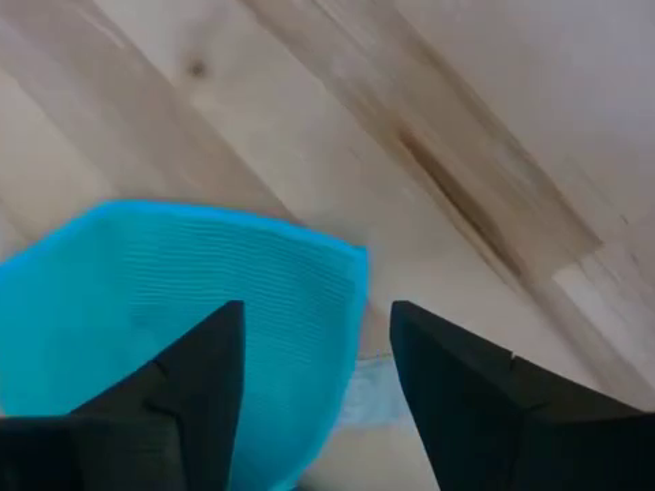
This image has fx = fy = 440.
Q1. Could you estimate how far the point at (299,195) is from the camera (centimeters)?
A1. The point at (299,195) appears at a camera distance of 13.5 cm.

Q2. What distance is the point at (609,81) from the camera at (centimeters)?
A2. The camera is separated from the point at (609,81) by 10.8 cm.

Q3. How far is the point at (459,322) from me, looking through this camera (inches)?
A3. The estimated depth of the point at (459,322) from the camera is 5.4 in.

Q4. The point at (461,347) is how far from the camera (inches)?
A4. The distance between the lens and the point at (461,347) is 3.3 in.

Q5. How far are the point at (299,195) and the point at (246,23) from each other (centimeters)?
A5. The direct distance between the point at (299,195) and the point at (246,23) works out to 5.0 cm.

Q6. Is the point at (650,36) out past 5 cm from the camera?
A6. Yes

